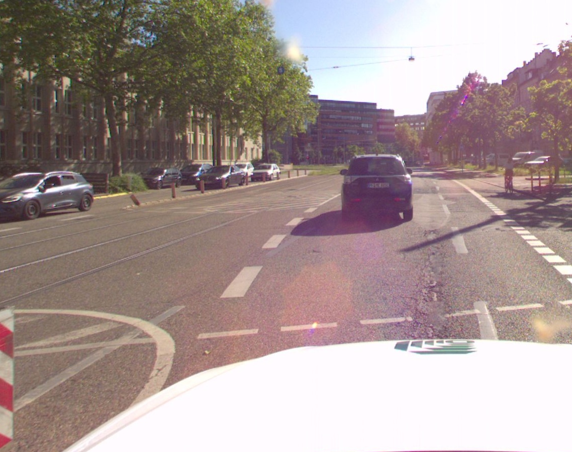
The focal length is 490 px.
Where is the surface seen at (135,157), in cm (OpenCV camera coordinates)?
(-1420, -708, 5538)

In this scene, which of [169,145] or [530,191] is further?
[169,145]

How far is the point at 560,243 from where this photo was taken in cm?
769

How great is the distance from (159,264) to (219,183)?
81.1ft

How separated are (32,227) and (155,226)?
373 cm

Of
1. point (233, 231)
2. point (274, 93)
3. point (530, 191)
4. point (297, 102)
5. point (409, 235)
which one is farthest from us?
point (297, 102)

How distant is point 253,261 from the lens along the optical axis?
805cm

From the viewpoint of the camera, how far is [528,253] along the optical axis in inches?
278

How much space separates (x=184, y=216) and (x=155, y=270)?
8.36 m

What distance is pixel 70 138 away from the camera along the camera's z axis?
151 ft

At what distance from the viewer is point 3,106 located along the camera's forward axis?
39.3 metres

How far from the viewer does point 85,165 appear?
46.9m

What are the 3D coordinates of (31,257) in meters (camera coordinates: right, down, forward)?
(-4.16, 0.44, 10.31)

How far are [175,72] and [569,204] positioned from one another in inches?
980

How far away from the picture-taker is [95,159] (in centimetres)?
4920

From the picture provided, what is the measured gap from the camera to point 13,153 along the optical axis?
39836 millimetres

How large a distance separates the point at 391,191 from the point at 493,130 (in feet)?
123

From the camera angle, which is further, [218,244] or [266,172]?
[266,172]

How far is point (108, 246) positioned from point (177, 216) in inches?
211

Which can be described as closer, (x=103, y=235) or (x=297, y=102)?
(x=103, y=235)

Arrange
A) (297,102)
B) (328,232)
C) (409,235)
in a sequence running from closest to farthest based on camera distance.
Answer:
(409,235) → (328,232) → (297,102)

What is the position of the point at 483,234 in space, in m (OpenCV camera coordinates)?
(3.86, 0.24, 9.14)

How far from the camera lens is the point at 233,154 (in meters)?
81.1
